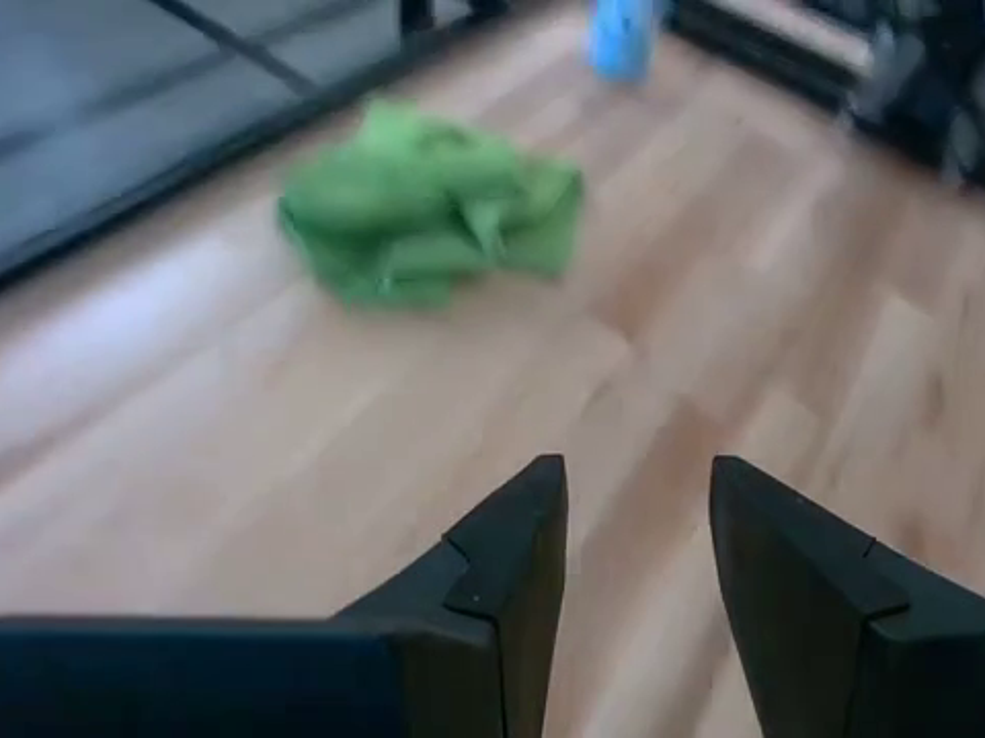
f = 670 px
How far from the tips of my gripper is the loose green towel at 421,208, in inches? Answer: 12.7 inches.
